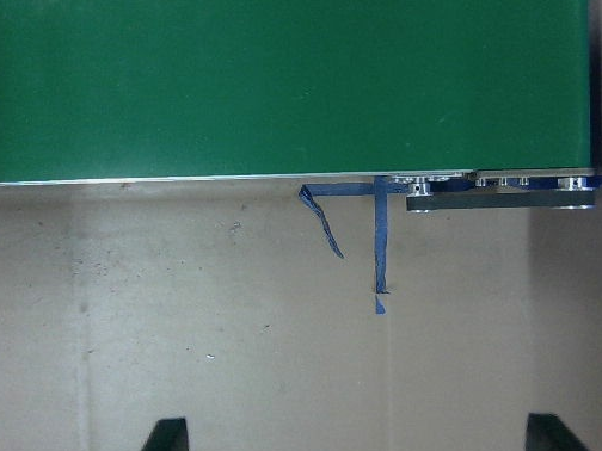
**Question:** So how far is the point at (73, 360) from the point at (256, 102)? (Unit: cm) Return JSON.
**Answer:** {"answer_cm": 26.7}

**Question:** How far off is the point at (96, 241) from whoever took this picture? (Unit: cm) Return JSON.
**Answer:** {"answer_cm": 46.2}

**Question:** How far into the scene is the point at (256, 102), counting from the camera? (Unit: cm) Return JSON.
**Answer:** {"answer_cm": 38.1}

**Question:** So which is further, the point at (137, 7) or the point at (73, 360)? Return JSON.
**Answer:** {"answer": "point at (73, 360)"}

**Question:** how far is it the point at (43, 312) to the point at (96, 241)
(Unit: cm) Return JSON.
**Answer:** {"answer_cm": 7.4}

